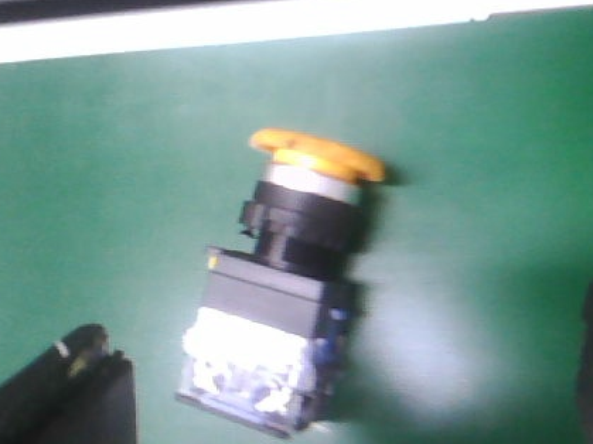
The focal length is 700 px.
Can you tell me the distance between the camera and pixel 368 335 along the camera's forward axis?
203 mm

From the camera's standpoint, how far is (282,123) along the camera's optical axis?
0.726 ft

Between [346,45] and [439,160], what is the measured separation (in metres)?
0.049

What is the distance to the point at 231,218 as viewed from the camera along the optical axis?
221 mm

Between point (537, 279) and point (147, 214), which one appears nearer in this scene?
point (537, 279)

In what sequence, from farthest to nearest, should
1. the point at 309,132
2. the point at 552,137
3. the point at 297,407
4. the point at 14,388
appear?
the point at 309,132 > the point at 552,137 > the point at 297,407 > the point at 14,388

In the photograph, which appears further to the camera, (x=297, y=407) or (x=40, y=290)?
(x=40, y=290)

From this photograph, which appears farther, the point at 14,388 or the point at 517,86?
the point at 517,86

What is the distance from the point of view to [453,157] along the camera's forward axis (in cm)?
20.4

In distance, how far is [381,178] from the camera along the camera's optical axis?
0.208 m

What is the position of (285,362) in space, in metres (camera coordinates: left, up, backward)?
(0.003, -0.034, -0.174)

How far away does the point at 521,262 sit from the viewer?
19.5cm

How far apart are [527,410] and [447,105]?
89 mm

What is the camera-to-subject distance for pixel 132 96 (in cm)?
23.8

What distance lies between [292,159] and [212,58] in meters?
0.065

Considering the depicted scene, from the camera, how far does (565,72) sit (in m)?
0.200

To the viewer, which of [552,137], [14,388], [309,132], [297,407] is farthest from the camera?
[309,132]

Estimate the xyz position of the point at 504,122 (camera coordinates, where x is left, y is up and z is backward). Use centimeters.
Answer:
(-6.2, 3.0, -20.2)

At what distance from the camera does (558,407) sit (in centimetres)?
18.6

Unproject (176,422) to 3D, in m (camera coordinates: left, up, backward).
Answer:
(0.036, -0.059, -0.215)

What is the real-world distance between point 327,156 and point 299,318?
0.044 meters

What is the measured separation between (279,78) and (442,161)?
6.0 cm

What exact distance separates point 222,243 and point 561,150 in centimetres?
10.6
